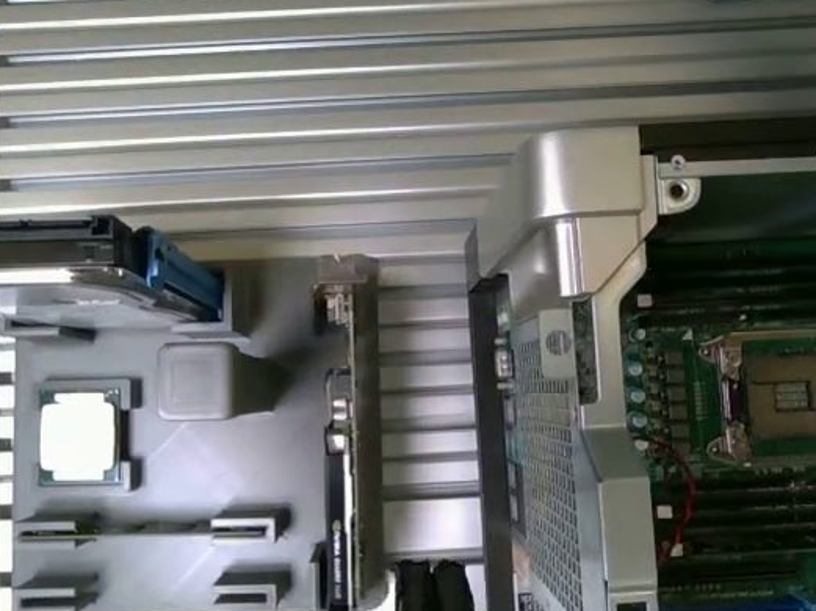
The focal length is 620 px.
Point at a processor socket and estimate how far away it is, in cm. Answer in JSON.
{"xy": [794, 401], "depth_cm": 34.9}
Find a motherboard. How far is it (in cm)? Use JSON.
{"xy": [752, 354], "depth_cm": 35.1}
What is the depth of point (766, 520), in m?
0.34
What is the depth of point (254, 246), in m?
0.38
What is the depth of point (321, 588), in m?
0.32
